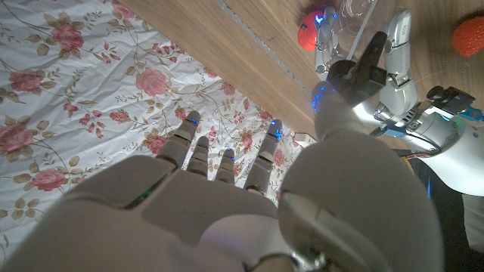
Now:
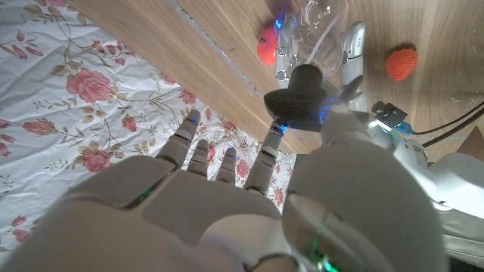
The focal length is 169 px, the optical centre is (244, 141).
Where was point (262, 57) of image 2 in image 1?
[302, 43]
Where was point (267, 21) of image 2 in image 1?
[308, 6]
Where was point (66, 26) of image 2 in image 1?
[134, 34]
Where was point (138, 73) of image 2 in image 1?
[187, 69]
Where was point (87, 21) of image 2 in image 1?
[149, 27]
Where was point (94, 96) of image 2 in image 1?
[154, 90]
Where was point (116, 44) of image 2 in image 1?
[169, 44]
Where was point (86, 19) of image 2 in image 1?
[148, 25]
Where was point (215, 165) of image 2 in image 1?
[253, 152]
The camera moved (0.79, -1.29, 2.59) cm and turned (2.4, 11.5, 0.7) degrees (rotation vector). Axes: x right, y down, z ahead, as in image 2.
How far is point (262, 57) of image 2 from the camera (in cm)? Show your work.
In image 1: (302, 43)
Lens distortion: small, but non-square pixels can throw off triangulation
Estimated depth ≈ 31.4 cm
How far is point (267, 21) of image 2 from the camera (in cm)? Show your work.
In image 1: (308, 6)
Lens distortion: small, but non-square pixels can throw off triangulation
Estimated depth ≈ 30.3 cm
